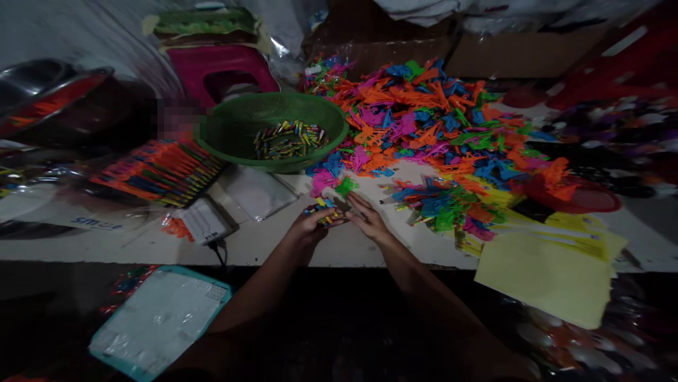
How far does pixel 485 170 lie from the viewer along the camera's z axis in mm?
429

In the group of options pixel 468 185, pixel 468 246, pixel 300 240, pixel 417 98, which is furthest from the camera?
pixel 468 185

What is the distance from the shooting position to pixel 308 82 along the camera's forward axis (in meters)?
0.59

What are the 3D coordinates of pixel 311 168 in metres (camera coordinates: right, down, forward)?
(-0.060, -0.088, 0.491)

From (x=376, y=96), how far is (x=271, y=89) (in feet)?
1.18

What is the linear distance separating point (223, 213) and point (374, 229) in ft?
1.20

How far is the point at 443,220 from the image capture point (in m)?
0.38

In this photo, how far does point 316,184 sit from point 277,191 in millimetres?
106

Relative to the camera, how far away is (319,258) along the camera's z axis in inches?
14.00

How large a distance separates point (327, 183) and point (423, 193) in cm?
24.0

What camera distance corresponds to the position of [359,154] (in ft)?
1.46

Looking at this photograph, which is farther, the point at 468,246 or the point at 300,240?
the point at 468,246

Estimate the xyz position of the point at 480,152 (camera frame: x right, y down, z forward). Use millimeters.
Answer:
(402, -139, 453)

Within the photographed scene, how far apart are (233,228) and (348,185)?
0.31m

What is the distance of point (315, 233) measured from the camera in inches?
13.35

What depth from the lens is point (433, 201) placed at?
0.37m

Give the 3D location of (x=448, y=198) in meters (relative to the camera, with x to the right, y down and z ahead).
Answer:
(0.256, 0.020, 0.368)

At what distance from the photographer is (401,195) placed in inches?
15.85

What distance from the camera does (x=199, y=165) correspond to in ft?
1.35

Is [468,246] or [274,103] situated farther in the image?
[274,103]

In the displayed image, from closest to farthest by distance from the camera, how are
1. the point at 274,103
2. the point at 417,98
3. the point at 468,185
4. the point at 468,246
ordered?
the point at 468,246, the point at 417,98, the point at 468,185, the point at 274,103

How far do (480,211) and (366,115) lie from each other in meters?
0.41
